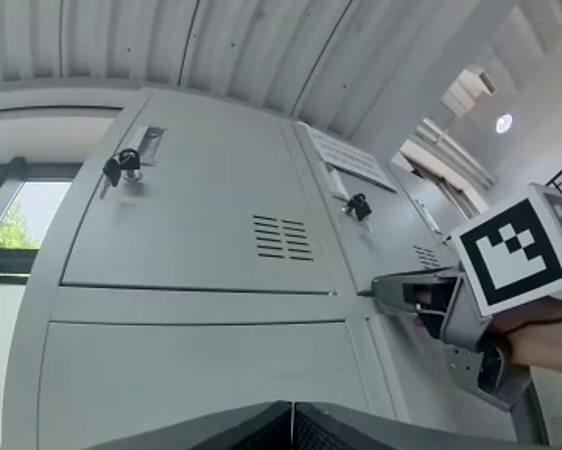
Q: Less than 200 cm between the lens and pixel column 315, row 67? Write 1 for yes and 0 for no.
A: 1
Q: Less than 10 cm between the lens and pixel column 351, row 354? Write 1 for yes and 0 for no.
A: 0
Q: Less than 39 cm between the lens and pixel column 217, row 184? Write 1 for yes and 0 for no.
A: 1
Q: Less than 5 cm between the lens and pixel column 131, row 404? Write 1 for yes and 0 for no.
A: 0
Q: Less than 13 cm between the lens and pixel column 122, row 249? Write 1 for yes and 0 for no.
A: 0
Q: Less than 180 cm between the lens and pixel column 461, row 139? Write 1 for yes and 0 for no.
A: 0
